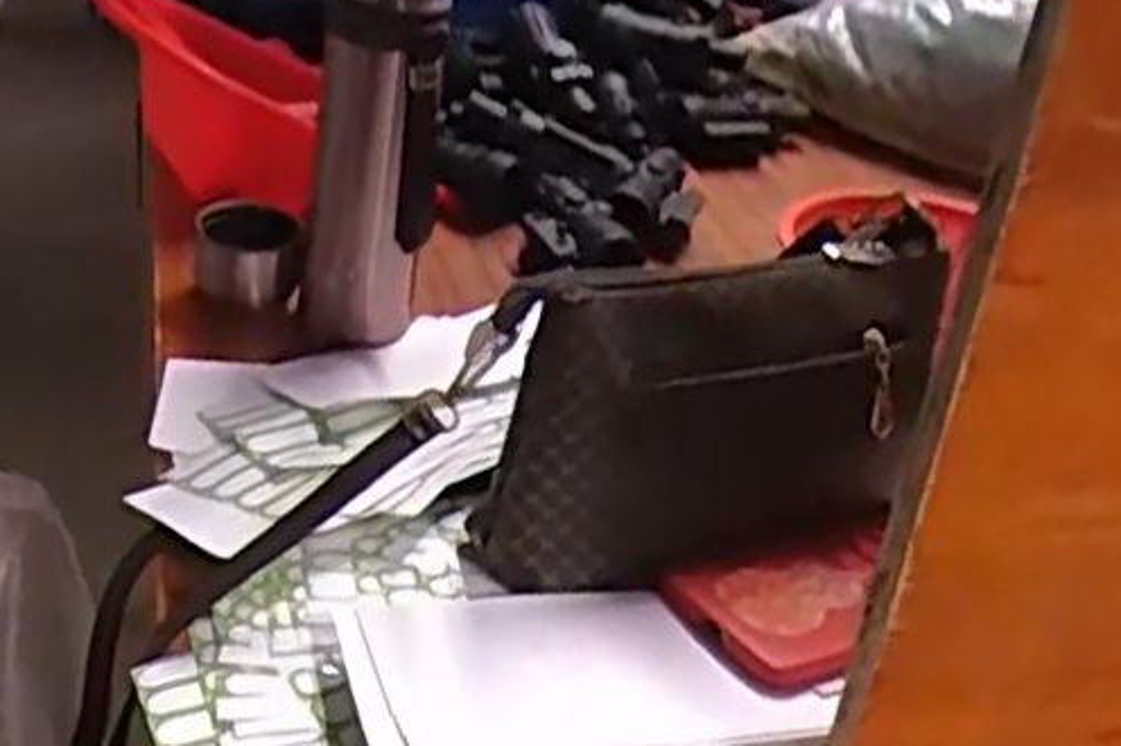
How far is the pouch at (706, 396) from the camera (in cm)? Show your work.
Edge pixels: (471, 556), (929, 222)
Physical size ≈ 25.4 cm
Size in the image = √((929 - 471)² + (556 - 222)²) = 567 px
Focal length ≈ 1420 px
Distance = focal length · physical size / size in the image = 1420 · 25.4 / 567 = 63.6 cm
